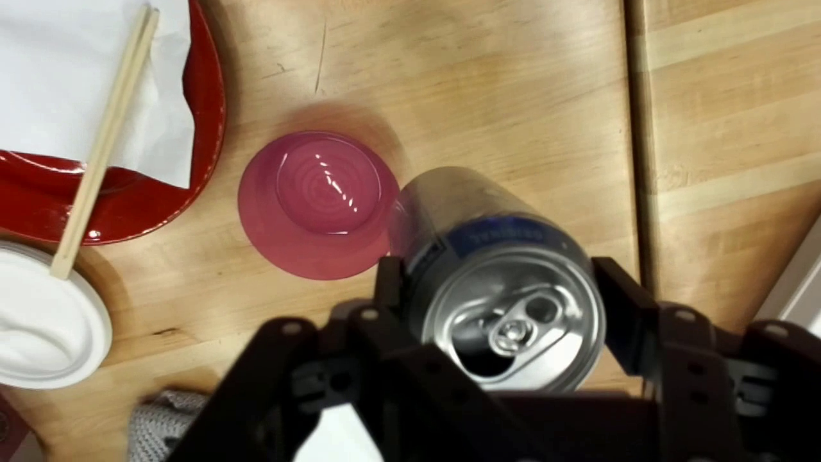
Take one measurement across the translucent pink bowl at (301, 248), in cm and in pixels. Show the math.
Actual size ≈ 11.3 cm
Opposite edges: (303, 278), (328, 133)
Size in pixels = √((328 − 303)² + (278 − 133)²) = 147 px
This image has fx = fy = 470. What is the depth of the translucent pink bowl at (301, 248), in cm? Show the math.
Depth = focal length × actual size ÷ size in pixels = 470 × 11.3 ÷ 147 = 36.1 cm
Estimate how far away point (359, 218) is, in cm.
38.9
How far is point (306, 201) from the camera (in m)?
0.380
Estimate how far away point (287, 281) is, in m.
0.417
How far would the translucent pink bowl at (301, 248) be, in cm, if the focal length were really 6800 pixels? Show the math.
Depth = focal length × actual size ÷ size in pixels = 6800 × 11.3 ÷ 147 = 522.7 cm
